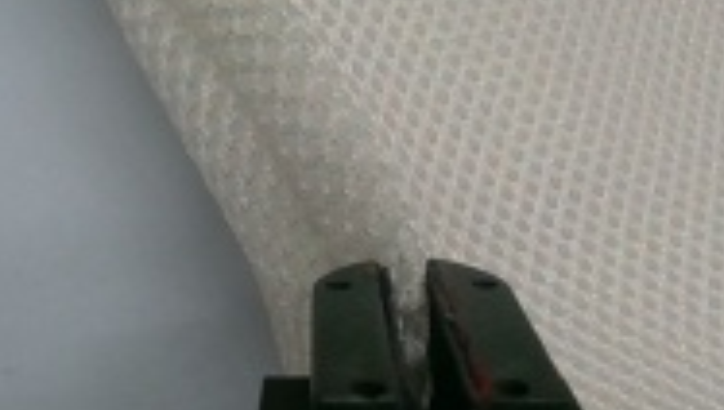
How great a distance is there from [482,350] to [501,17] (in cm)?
10.3

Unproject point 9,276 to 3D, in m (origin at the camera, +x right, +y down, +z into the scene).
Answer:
(-0.057, 0.012, 0.132)

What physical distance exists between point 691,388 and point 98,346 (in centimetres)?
10.2

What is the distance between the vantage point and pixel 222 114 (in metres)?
0.130

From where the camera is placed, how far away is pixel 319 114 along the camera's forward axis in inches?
5.01

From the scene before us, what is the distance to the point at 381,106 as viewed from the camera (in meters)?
0.161

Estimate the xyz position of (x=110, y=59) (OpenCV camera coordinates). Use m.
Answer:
(-0.047, -0.027, 0.159)

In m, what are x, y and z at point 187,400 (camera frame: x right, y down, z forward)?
(-0.027, 0.030, 0.127)

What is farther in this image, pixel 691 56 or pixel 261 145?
pixel 691 56

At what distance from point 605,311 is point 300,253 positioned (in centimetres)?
6.2

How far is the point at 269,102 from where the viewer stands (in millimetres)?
128

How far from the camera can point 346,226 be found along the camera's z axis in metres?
0.123

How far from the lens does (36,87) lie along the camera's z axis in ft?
0.501

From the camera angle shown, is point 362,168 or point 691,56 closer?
point 362,168

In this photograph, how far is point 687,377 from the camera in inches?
5.91

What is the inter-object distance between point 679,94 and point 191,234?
10.4 cm

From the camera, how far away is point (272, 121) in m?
0.128

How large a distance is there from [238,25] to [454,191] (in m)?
0.050

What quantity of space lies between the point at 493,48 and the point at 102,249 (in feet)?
0.282

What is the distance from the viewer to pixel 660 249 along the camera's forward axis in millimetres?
163
